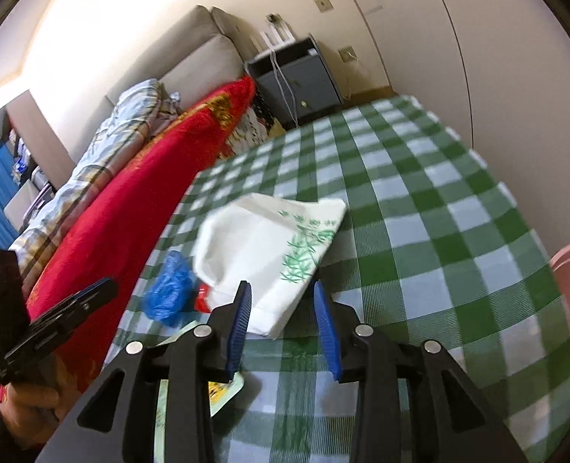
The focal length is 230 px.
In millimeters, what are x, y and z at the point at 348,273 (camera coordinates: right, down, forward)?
(48, 32, 169)

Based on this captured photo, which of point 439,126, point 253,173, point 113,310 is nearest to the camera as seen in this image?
point 439,126

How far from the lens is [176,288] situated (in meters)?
0.21

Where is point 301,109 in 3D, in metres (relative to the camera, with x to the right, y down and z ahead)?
(0.079, -0.567, 0.971)

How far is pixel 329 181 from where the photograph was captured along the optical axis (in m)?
0.26

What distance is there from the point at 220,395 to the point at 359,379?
11.1 cm

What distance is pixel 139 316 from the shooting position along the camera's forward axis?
252mm

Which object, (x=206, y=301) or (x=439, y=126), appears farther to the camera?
(x=439, y=126)

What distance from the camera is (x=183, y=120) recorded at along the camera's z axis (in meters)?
0.64

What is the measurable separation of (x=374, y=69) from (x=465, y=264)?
139.5 centimetres

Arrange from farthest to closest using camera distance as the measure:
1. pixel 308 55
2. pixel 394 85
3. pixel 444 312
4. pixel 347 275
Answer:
pixel 394 85 > pixel 308 55 > pixel 347 275 > pixel 444 312

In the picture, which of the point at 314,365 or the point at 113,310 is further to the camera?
the point at 113,310

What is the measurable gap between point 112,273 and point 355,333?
354 mm

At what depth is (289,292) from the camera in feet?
0.47

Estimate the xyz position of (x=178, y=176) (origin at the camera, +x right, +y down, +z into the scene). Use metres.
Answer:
(-0.230, -0.118, 0.454)

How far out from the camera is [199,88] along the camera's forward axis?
36.47 inches

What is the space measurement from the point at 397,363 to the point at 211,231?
148 mm

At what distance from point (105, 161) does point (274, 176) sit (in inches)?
26.28

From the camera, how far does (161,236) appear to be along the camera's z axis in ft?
1.21

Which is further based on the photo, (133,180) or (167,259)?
(133,180)

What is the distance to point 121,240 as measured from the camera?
0.31 m

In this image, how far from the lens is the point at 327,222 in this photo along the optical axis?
0.617 ft

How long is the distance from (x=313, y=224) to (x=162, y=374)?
0.482ft
